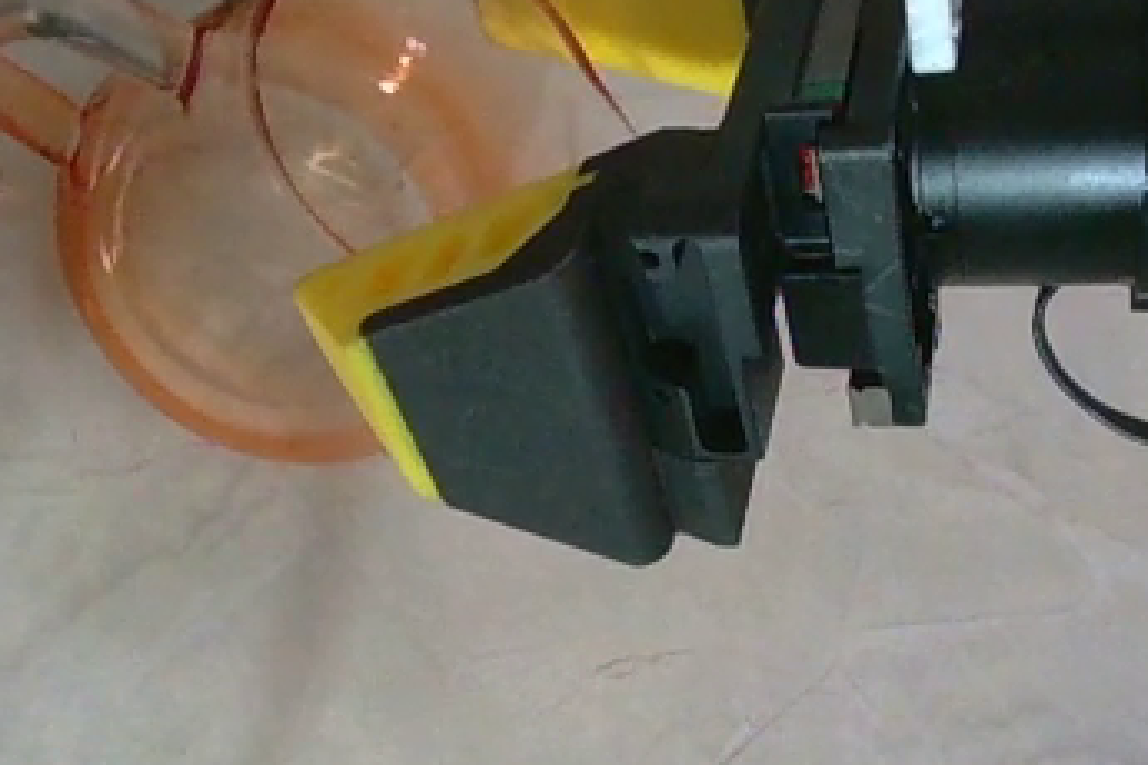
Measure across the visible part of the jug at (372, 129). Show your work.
Physical size ≈ 12.0 cm
Edge pixels: (64, 278), (570, 34)
Apparent size = sqrt((570 - 64)^2 + (278 - 34)^2) = 562 px
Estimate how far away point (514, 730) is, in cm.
31.2
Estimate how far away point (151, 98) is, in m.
0.288
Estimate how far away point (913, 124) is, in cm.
19.0
